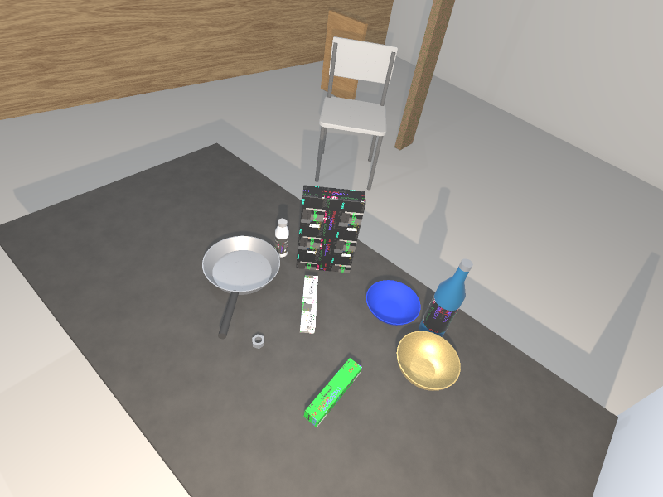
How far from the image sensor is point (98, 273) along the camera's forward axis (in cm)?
120.9

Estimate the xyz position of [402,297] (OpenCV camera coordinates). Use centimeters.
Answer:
(22.7, 15.8, 127.4)

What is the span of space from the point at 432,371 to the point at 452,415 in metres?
0.123

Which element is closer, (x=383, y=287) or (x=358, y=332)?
(x=358, y=332)

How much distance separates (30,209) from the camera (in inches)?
91.05

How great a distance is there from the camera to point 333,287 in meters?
1.287

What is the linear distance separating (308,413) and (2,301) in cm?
176.4

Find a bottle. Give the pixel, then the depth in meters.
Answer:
(446, 301), 1.065 meters

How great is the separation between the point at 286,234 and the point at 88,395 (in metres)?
1.117

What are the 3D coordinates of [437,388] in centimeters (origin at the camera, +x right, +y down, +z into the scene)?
(26.9, 35.8, 101.3)

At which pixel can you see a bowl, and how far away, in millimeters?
(393, 302), 1266 millimeters

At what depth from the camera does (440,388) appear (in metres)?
1.045

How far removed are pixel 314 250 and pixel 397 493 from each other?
688 mm

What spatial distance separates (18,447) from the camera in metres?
1.460

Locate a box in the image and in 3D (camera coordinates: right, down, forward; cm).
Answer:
[332,393], at (0.3, 36.2, 99.6)

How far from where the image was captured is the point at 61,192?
2449mm

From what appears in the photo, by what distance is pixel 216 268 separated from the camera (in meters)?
1.275

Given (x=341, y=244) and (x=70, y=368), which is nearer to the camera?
(x=341, y=244)

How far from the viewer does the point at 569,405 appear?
3.587 ft

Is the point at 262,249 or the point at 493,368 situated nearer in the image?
the point at 493,368
